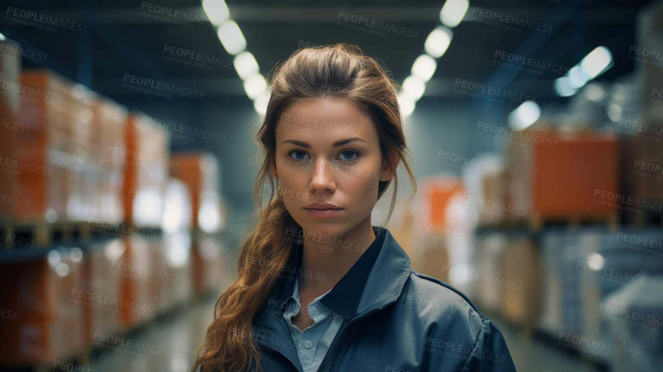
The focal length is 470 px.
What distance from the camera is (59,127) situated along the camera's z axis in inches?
177

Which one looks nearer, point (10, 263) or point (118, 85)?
point (10, 263)

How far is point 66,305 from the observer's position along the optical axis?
15.3 feet

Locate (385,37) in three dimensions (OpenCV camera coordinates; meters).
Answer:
(1.24, -3.39, 10.73)

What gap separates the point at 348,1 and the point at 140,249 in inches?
226

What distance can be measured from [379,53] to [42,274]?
9.44 m

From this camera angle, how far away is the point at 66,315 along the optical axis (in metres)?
4.62

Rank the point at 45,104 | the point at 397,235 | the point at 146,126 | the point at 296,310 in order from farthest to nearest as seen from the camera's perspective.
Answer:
the point at 397,235 → the point at 146,126 → the point at 45,104 → the point at 296,310

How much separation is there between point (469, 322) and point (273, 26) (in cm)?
996

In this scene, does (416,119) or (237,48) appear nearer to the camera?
(237,48)

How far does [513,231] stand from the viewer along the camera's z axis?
7090 mm

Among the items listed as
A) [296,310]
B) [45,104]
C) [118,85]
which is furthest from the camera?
[118,85]

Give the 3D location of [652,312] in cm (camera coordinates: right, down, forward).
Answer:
(260, 102, 379)

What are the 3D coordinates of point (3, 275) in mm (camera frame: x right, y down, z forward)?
(-3010, 819, 4305)

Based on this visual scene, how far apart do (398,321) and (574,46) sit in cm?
1178

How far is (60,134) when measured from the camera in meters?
4.51

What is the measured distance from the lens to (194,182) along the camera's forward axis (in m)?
9.55

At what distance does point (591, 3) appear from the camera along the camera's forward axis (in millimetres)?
8484

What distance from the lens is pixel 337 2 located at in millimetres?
8891

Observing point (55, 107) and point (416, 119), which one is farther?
point (416, 119)

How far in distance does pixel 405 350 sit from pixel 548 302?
5394 millimetres

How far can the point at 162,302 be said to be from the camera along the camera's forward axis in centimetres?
757

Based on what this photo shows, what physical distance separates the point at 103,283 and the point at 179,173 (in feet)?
14.2
